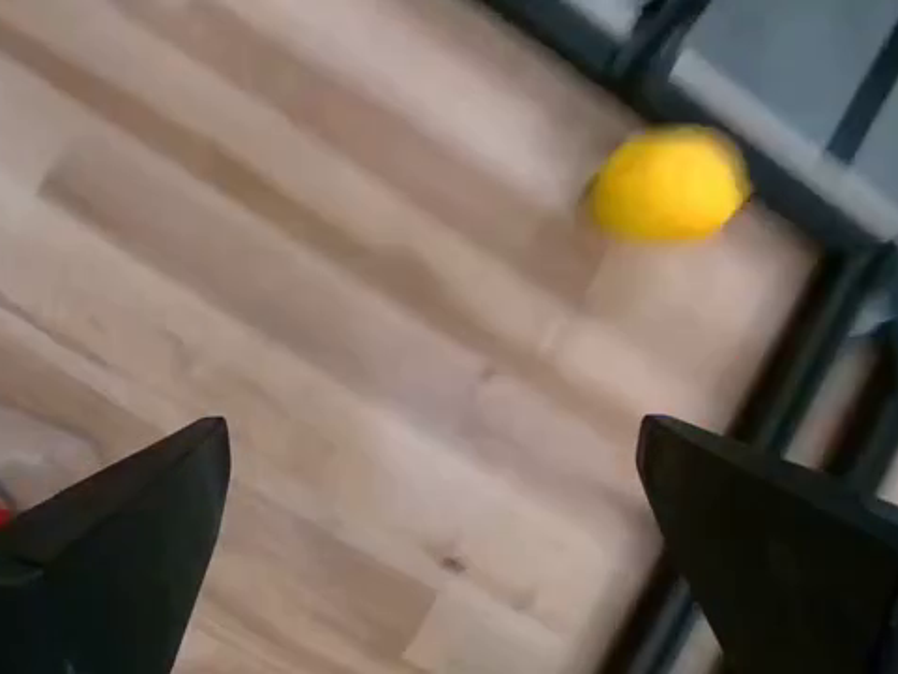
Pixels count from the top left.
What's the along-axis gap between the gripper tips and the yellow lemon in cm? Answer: 16.5 cm
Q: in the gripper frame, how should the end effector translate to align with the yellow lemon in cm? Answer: 10.8 cm right, 2.6 cm up
